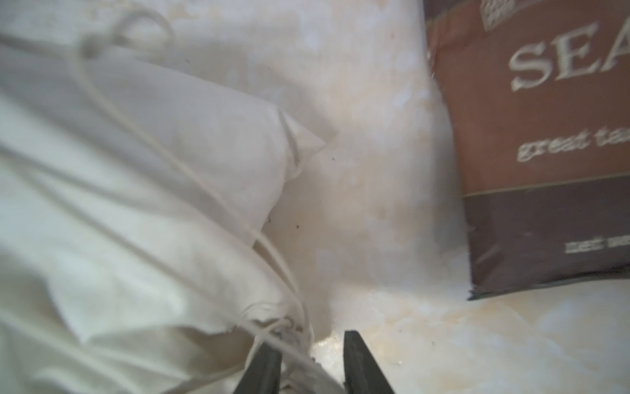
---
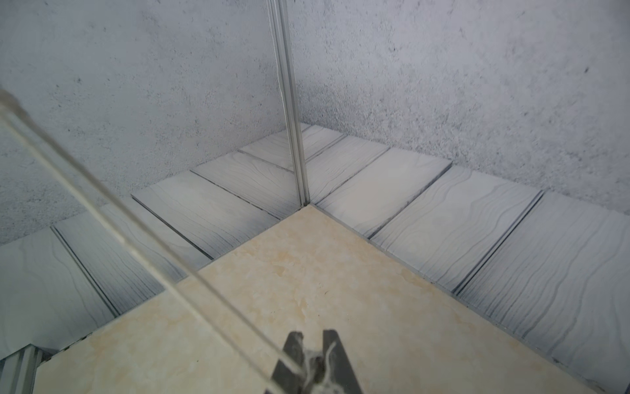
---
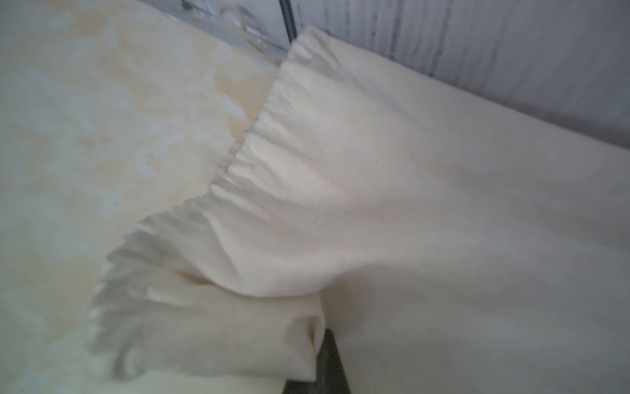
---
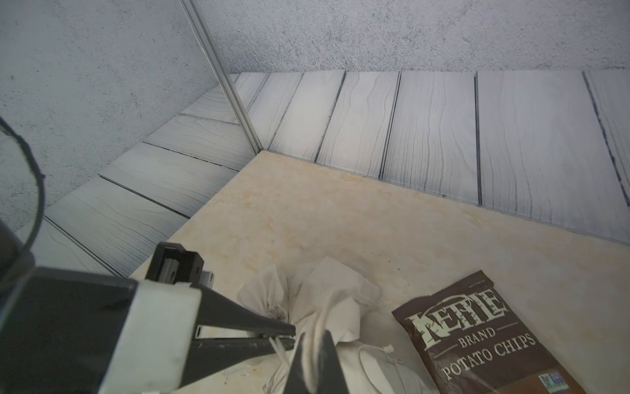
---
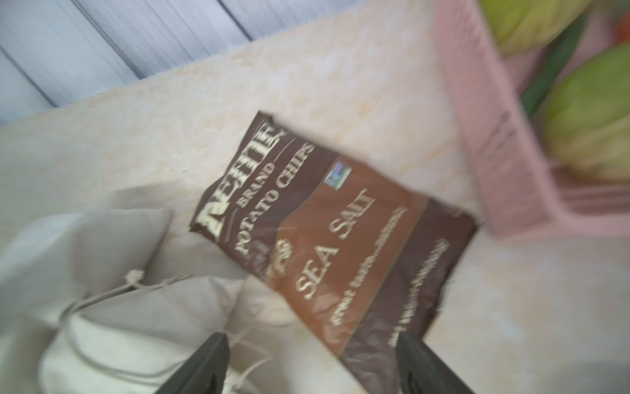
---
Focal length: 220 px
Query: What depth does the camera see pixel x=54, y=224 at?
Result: It's about 21.2 centimetres away.
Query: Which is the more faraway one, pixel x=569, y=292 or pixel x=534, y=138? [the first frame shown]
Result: The farther one is pixel x=569, y=292.
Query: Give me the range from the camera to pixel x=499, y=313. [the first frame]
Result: It's roughly 13.3 centimetres from the lens.
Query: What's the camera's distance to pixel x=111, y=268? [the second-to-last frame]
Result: Roughly 58.4 centimetres.
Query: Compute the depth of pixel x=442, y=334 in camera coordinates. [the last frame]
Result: About 18.4 centimetres.
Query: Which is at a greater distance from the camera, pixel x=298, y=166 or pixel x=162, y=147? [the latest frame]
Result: Probably pixel x=162, y=147.
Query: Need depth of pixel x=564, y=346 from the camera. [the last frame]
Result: Approximately 16.4 centimetres.
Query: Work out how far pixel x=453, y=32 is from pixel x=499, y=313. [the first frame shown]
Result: Just about 14.9 centimetres.
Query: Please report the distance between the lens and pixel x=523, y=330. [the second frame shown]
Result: 35.4 centimetres.
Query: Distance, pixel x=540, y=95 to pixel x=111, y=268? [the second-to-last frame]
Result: Around 95.8 centimetres.
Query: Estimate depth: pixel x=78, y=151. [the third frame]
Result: Roughly 10.5 centimetres from the viewpoint.
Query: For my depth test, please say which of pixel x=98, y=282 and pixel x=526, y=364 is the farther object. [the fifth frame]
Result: Pixel x=98, y=282 is the more distant one.
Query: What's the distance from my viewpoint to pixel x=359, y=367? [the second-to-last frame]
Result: Around 26.2 centimetres.
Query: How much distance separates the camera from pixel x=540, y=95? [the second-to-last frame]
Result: About 32.5 centimetres.
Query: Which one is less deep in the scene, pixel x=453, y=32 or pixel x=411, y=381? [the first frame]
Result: Pixel x=453, y=32 is in front.
